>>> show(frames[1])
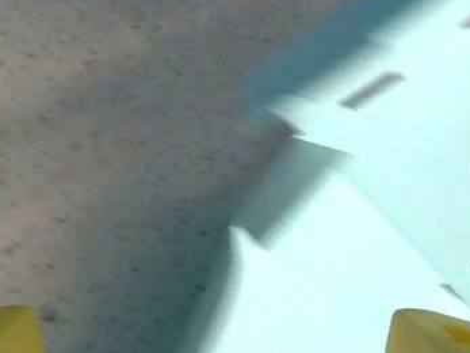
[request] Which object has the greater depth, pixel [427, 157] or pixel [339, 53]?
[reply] pixel [427, 157]
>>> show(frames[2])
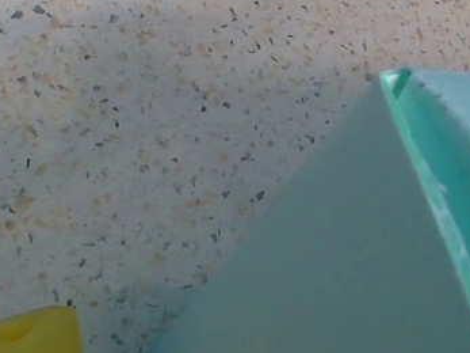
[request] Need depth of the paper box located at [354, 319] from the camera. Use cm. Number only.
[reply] 6.7
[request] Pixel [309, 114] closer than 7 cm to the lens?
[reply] no
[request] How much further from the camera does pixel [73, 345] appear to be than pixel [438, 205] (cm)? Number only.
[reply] 3.4
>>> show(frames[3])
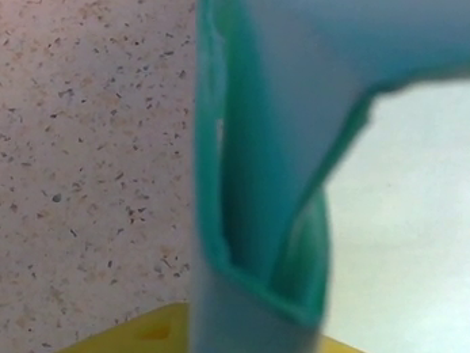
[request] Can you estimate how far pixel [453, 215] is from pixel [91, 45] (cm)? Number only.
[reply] 16.9
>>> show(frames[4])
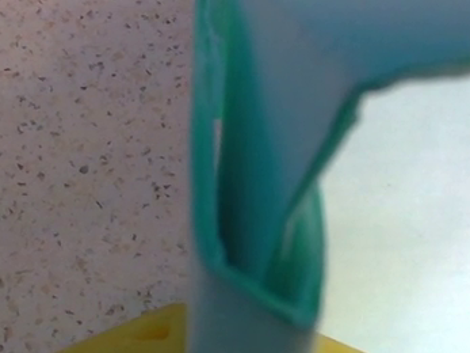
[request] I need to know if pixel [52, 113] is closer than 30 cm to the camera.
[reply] yes
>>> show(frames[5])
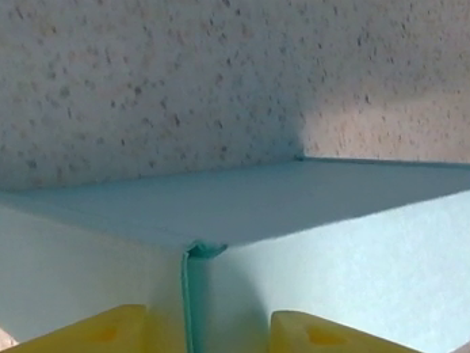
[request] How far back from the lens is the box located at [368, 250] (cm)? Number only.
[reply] 11.9
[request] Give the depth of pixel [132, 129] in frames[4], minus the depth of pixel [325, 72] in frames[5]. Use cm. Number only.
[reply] -6.5
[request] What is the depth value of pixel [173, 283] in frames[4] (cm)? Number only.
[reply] 18.9
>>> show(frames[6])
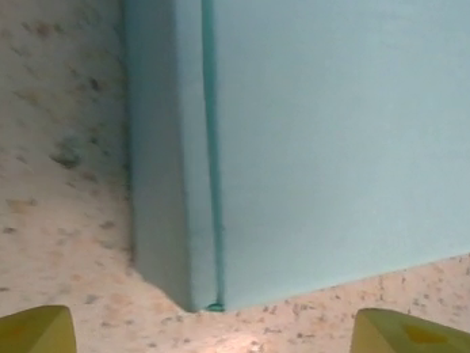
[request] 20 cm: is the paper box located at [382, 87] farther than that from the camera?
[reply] no
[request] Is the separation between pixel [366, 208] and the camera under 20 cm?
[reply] yes
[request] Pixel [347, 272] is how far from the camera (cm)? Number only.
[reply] 13.7
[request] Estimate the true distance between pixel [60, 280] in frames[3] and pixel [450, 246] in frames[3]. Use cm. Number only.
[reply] 13.4
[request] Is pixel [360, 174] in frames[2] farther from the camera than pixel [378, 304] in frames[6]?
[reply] no
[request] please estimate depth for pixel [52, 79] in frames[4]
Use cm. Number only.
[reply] 20.2
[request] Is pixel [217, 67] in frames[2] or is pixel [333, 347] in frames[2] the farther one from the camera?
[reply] pixel [217, 67] in frames[2]
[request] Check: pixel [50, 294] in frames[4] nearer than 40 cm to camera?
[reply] yes
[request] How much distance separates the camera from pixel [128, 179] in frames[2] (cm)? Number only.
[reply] 14.7
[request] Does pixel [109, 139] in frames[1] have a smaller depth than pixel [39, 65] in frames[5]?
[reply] no
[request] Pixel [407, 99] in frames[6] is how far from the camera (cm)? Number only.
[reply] 14.3
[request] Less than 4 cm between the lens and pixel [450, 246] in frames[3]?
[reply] no
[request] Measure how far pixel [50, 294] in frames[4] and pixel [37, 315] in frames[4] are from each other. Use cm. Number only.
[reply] 0.8
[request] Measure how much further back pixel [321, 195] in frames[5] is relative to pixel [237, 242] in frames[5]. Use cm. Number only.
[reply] 5.2
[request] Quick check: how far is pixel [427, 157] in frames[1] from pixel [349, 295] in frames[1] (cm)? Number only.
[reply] 7.9
